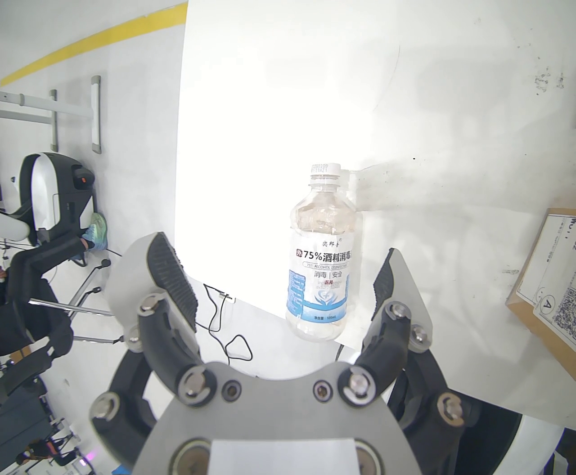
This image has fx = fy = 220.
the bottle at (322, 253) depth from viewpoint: 20.0cm
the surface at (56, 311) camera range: 112.2cm
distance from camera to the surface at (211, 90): 28.1cm
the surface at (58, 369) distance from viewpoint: 264.8cm
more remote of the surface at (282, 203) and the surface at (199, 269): the surface at (199, 269)
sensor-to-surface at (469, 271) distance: 20.1cm
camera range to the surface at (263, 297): 31.2cm
